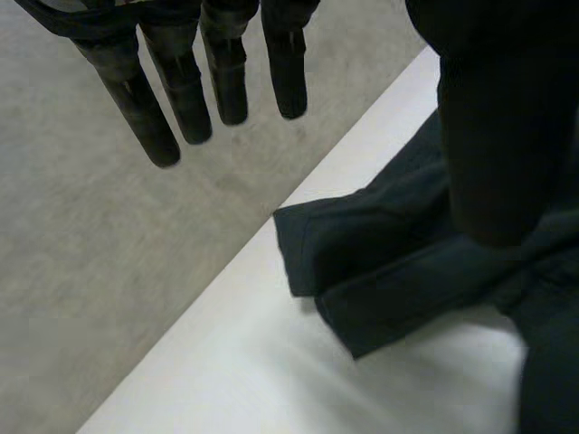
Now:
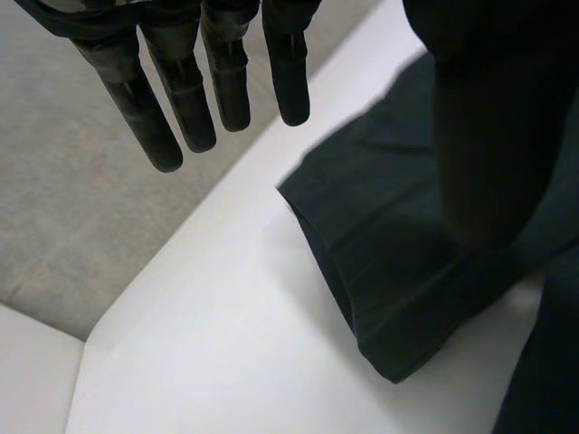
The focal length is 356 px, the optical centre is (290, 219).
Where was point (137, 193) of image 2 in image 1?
[99, 324]
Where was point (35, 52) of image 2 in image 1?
[16, 192]
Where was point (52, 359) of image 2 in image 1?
out of view
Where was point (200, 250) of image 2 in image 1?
[161, 387]
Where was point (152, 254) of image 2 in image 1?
[108, 392]
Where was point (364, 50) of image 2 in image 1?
[322, 185]
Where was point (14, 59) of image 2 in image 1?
out of view
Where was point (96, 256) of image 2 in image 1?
[43, 398]
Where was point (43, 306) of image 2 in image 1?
out of view
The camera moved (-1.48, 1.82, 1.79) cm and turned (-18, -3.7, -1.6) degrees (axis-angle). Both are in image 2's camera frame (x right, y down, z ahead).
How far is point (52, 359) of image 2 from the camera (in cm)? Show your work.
Match in image 1: out of view, so can't triangulate
Estimated depth: about 54.3 cm
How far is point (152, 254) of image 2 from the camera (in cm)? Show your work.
Match in image 1: (108, 392)
Lens distortion: small
With the camera's turn undone = (108, 392) rotated by (18, 3.7, 1.6) degrees = (148, 262)
Disparity in y = 262 - 254 = 8 px, too small to triangulate
Estimated depth: about 64.3 cm
